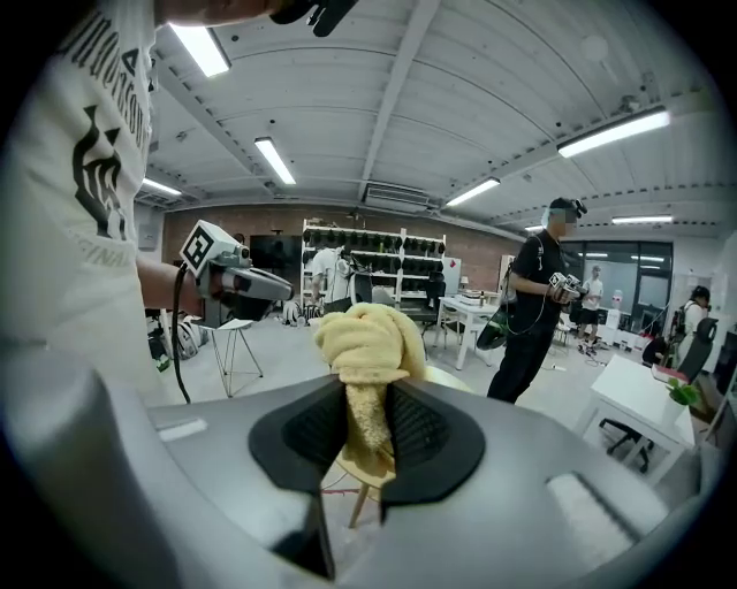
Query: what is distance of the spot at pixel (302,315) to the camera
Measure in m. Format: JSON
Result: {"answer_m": 3.18}
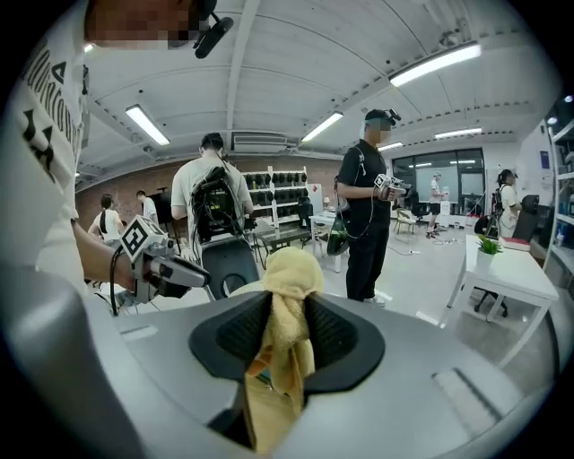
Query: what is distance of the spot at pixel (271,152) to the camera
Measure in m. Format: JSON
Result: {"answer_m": 3.82}
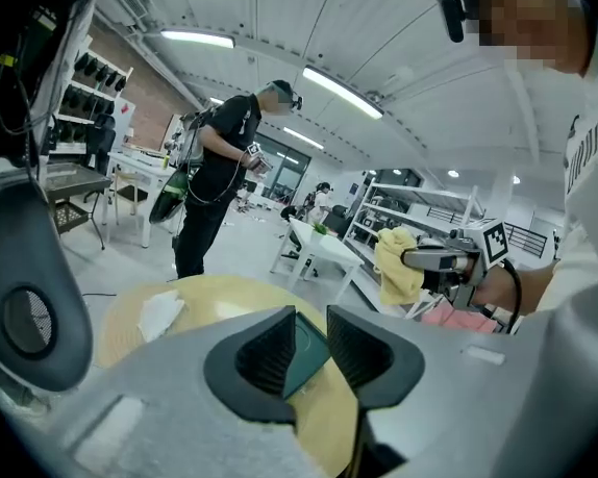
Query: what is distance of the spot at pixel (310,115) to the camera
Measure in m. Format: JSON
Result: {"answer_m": 3.29}
